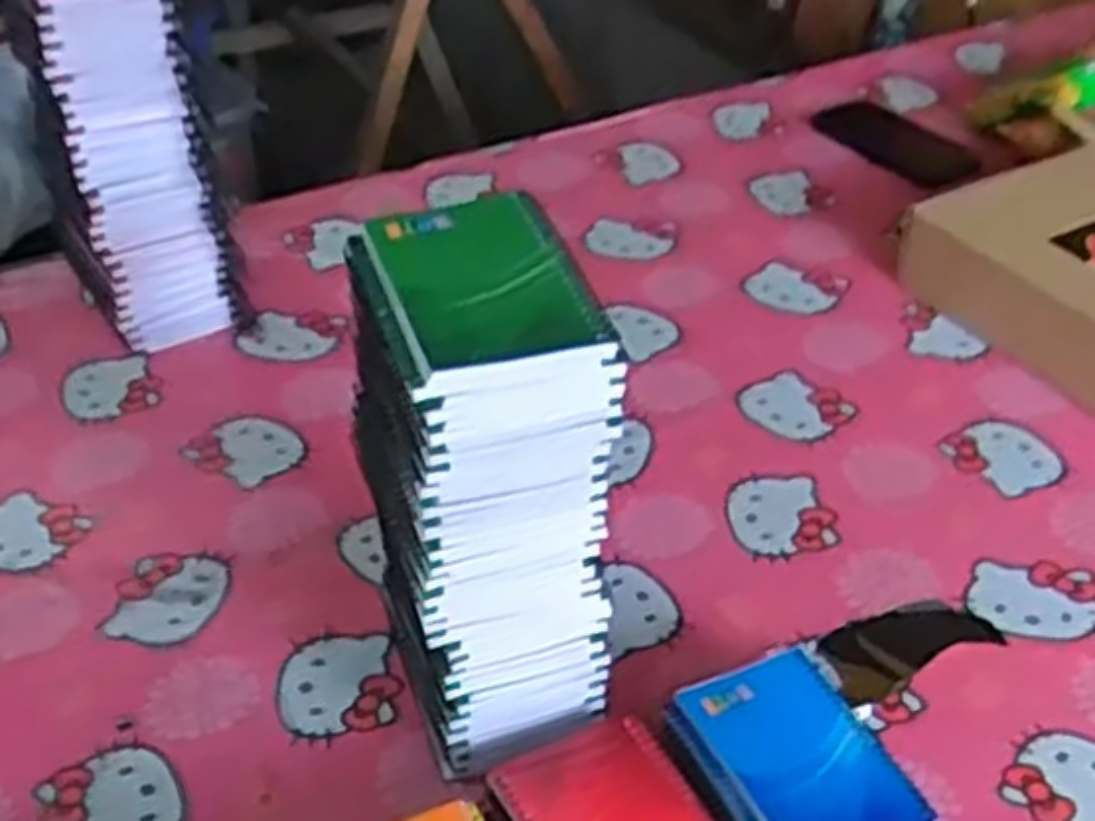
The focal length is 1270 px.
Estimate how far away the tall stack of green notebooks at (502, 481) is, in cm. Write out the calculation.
Endpoints: (479, 197), (513, 754)
Real size: about 28.5 cm
Size in pixels = sqrt((513 - 479)^2 + (754 - 197)^2) = 558 px
Depth = focal length * real size / size in pixels = 1270 * 28.5 / 558 = 64.9 cm
